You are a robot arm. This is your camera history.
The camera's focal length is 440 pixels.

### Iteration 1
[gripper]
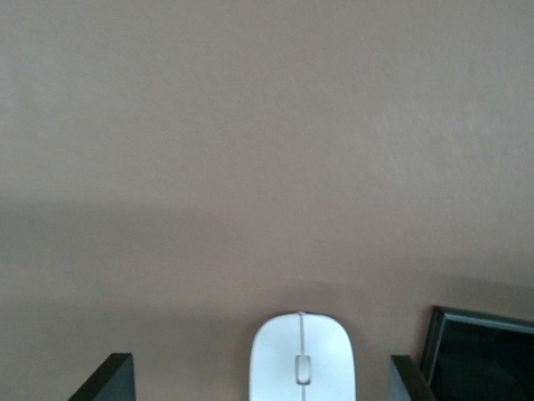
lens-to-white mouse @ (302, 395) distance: 0.230 meters.
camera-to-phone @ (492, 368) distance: 0.235 meters.
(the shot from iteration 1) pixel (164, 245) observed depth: 0.247 meters.

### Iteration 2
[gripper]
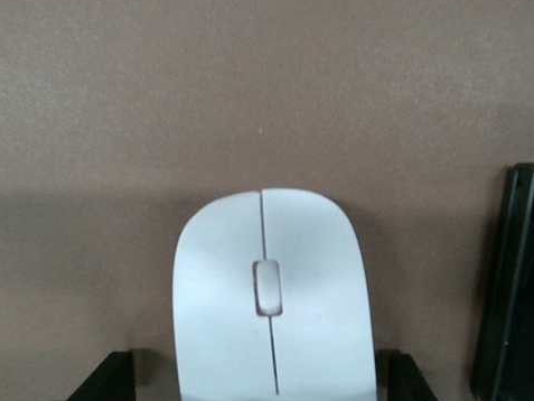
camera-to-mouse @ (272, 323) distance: 0.123 meters.
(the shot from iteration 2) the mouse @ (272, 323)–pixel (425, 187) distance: 0.064 meters.

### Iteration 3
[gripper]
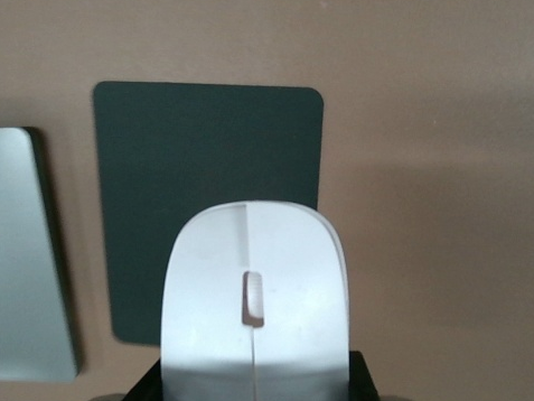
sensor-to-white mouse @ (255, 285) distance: 0.135 meters.
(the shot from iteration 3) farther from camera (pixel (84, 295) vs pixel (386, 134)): Pixel (84, 295).

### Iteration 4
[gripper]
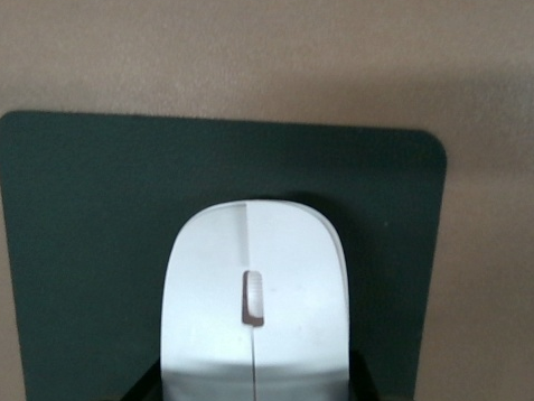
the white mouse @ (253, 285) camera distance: 0.132 meters.
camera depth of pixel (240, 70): 0.149 meters.
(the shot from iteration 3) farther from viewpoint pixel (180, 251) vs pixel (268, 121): Pixel (268, 121).
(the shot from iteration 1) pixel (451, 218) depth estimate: 0.245 meters.
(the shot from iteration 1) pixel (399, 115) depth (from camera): 0.244 meters.
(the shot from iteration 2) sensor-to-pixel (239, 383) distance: 0.125 meters.
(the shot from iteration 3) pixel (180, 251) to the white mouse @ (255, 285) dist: 0.026 meters.
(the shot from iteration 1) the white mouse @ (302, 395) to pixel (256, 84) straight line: 0.172 meters.
